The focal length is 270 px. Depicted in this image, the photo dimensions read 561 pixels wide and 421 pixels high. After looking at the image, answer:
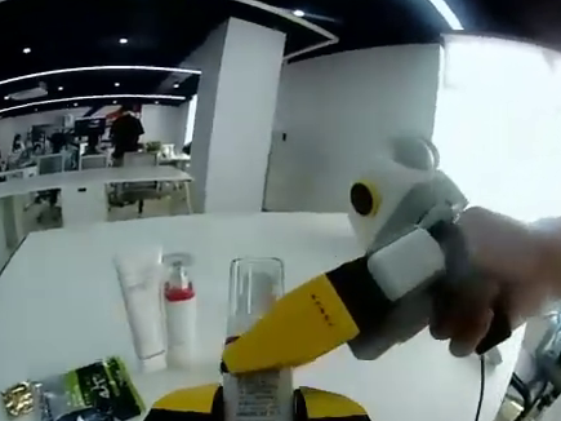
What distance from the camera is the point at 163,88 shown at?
526.8cm

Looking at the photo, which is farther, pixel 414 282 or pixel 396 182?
pixel 396 182

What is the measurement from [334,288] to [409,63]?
2.970 m

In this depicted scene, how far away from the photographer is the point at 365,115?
270.9cm

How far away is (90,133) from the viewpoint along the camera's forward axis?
12.646 ft

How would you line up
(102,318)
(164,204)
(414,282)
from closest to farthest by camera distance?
(414,282), (102,318), (164,204)

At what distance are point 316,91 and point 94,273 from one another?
331.0 cm

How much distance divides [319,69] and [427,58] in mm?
1461

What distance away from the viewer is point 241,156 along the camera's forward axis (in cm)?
289.4

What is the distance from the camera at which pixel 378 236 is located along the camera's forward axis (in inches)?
6.78

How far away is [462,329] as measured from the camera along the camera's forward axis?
0.402ft

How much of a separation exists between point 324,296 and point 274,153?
3.865 m

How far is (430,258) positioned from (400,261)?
15 mm

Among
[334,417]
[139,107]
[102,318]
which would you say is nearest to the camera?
[334,417]

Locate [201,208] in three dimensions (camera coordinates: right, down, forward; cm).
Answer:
(-83.6, -3.4, 283.9)

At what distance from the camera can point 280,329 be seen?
0.288ft

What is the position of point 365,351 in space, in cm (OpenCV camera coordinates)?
(5.0, 7.8, 13.6)

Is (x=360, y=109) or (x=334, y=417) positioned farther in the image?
(x=360, y=109)

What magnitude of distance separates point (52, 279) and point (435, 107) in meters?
2.798

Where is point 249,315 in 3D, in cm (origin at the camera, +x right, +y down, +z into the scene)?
(-1.3, 4.5, 11.0)

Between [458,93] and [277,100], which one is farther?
[277,100]

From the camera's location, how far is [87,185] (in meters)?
1.896

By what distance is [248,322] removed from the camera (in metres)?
0.107
